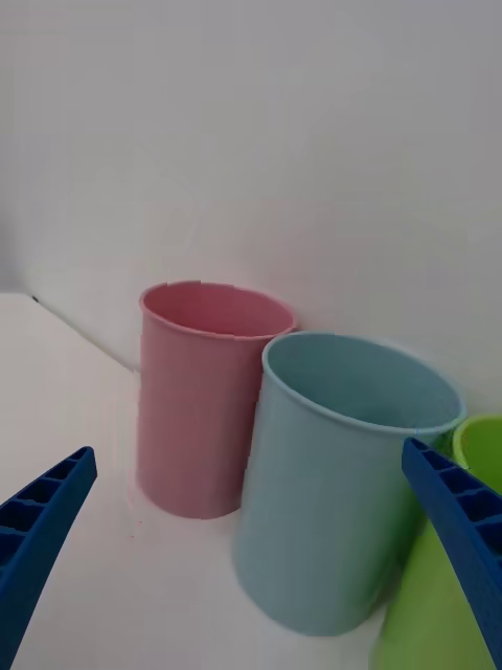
Q: Give me the depth of the light blue bin at (340, 482).
A: It's roughly 11.4 inches from the lens.
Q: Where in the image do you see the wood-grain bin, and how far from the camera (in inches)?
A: I can't tell, because I don't see any wood-grain bin.
Q: Depth to the spot at (195, 83), please.
A: About 19.1 inches from the camera.
Q: Give the pixel coordinates of a pink bin.
A: (204, 398)
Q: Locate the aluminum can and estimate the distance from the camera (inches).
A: I can't see the aluminum can here.
